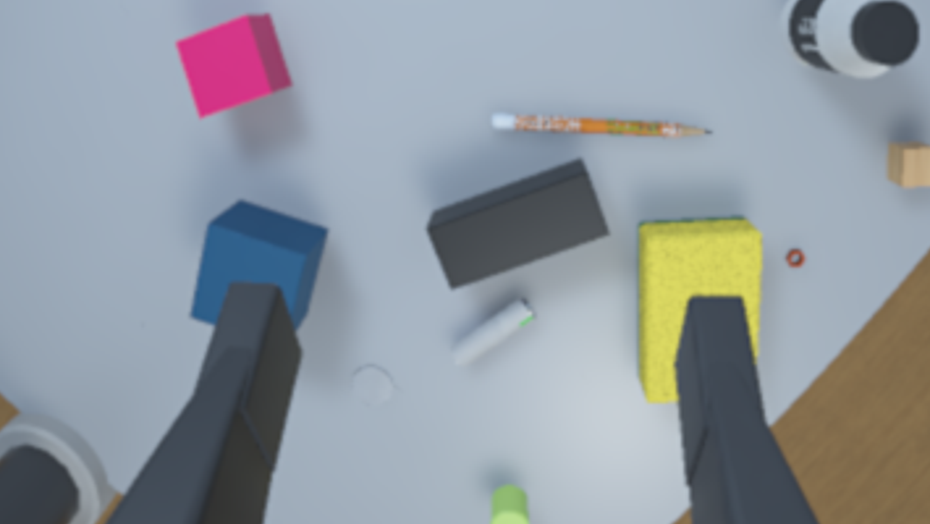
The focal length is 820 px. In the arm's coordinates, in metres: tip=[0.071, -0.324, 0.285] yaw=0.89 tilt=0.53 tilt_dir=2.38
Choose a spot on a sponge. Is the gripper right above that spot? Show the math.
Sponge: pixel (679, 273)
Where the gripper would land: (504, 104)
Error right in the image ≈ 0.092 m
Error up in the image ≈ -0.083 m
Image right, in the arm's axes = (cos(yaw), sin(yaw)) = (cos(0.89), sin(0.89)) = (0.629, 0.777)
Image up, in the arm's axes = (-sin(yaw), cos(yaw)) = (-0.777, 0.629)
Move = error right × image right + error up × image up = 0.092 × (0.629, 0.777) + (-0.083) × (-0.777, 0.629) = (0.122, 0.019) m
Target = tip + move = (0.071, -0.324) + (0.122, 0.019) = (0.193, -0.305) m
Length of the move = √(0.122² + 0.019²) = 0.123 m
Lined up (within 0.02 m)? 0.123 ≥ 0.02, so no
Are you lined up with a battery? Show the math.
Battery: pixel (493, 331)
Where the gripper would land: (504, 104)
Error right in the image ≈ -0.006 m
Error up in the image ≈ -0.123 m
Image right, in the arm's axes = (cos(yaw), sin(yaw)) = (cos(0.89), sin(0.89)) = (0.629, 0.777)
Image up, in the arm's axes = (-sin(yaw), cos(yaw)) = (-0.777, 0.629)
Move = error right × image right + error up × image up = -0.006 × (0.629, 0.777) + (-0.123) × (-0.777, 0.629) = (0.092, -0.082) m
Target = tip + move = (0.071, -0.324) + (0.092, -0.082) = (0.163, -0.406) m
Length of the move = √(0.092² + (-0.082)²) = 0.123 m
Lined up (within 0.02 m)? 0.123 ≥ 0.02, so no
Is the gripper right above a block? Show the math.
Block: pixel (517, 224)
Where the gripper would land: (504, 104)
Error right in the image ≈ 0.008 m
Error up in the image ≈ -0.056 m
Image right, in the arm's axes = (cos(yaw), sin(yaw)) = (cos(0.89), sin(0.89)) = (0.629, 0.777)
Image up, in the arm's axes = (-sin(yaw), cos(yaw)) = (-0.777, 0.629)
Move = error right × image right + error up × image up = 0.008 × (0.629, 0.777) + (-0.056) × (-0.777, 0.629) = (0.049, -0.029) m
Target = tip + move = (0.071, -0.324) + (0.049, -0.029) = (0.120, -0.353) m
Length of the move = √(0.049² + (-0.029)²) = 0.057 m
Lined up (within 0.02 m)? 0.057 ≥ 0.02, so no
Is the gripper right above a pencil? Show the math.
Pencil: pixel (593, 127)
Where the gripper would land: (504, 104)
Error right in the image ≈ 0.046 m
Error up in the image ≈ -0.011 m
Image right, in the arm's axes = (cos(yaw), sin(yaw)) = (cos(0.89), sin(0.89)) = (0.629, 0.777)
Image up, in the arm's axes = (-sin(yaw), cos(yaw)) = (-0.777, 0.629)
Move = error right × image right + error up × image up = 0.046 × (0.629, 0.777) + (-0.011) × (-0.777, 0.629) = (0.037, 0.029) m
Target = tip + move = (0.071, -0.324) + (0.037, 0.029) = (0.108, -0.295) m
Length of the move = √(0.037² + 0.029²) = 0.047 m
Lined up (within 0.02 m)? 0.047 ≥ 0.02, so no
